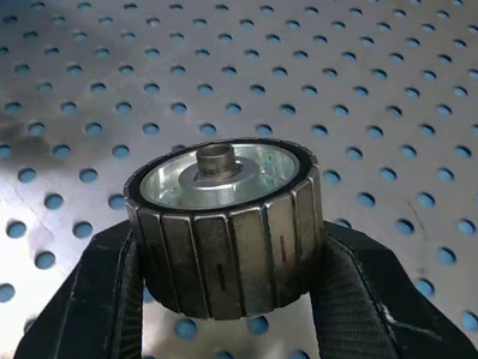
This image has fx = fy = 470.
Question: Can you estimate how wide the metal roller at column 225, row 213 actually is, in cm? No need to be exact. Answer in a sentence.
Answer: Width-wise, the metal roller at column 225, row 213 comes in at 3 centimetres.

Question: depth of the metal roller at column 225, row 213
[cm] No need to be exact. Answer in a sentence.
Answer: From the viewpoint of this photo, the metal roller at column 225, row 213 is 8 centimetres away.

